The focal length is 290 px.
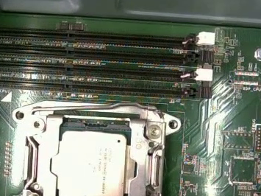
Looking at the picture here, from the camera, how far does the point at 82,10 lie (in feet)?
0.57

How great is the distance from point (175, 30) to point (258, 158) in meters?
0.09

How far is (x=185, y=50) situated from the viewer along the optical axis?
7.15 inches

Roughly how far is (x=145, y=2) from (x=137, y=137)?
7.5 centimetres

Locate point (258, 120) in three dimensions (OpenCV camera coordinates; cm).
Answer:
(7.9, 1.4, 18.6)

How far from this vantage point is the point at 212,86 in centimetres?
18.5

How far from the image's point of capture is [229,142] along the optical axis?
184mm

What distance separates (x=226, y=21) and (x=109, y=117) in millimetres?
91

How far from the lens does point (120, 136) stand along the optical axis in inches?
6.70

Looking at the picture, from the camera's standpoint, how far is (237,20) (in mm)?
180

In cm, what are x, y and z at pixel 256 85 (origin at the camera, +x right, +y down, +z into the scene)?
(7.8, -0.8, 18.7)

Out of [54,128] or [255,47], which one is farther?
[255,47]

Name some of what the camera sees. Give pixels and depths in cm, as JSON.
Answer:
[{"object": "cpu cover", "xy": [145, 158], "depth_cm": 17.2}]

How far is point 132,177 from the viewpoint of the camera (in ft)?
0.56

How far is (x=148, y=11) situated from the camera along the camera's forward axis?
17.3 cm

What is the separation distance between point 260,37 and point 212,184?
0.10 meters
